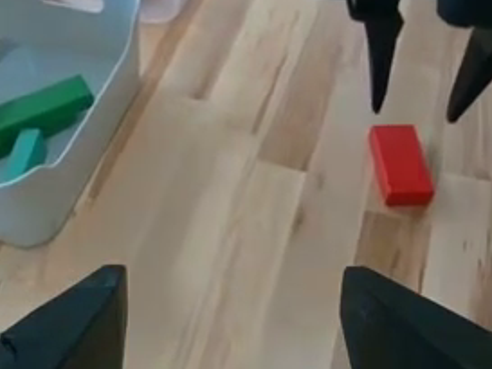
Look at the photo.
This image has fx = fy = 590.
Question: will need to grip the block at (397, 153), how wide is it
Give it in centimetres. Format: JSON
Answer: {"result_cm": 3.5}

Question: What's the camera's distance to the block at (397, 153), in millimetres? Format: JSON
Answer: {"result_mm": 406}

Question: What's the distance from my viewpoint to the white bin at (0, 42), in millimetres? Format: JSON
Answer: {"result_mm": 486}

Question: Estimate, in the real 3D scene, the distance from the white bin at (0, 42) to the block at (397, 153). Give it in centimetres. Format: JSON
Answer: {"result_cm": 32.8}

